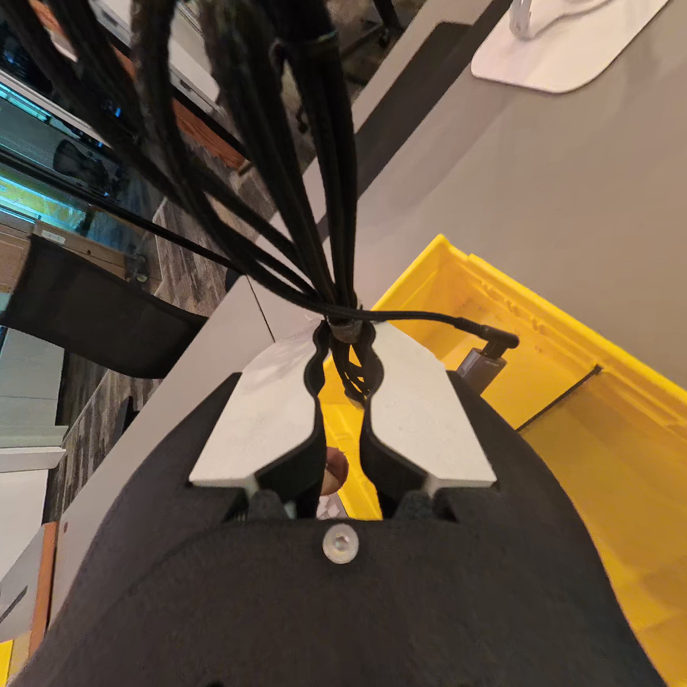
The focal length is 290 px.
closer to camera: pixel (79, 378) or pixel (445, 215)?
Pixel (445, 215).

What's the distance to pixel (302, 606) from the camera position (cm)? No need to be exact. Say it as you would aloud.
Four centimetres.

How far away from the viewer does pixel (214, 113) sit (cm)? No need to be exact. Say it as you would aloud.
Three hundred fourteen centimetres.

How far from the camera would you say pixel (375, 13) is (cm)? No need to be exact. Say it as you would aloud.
One hundred seventy-three centimetres.

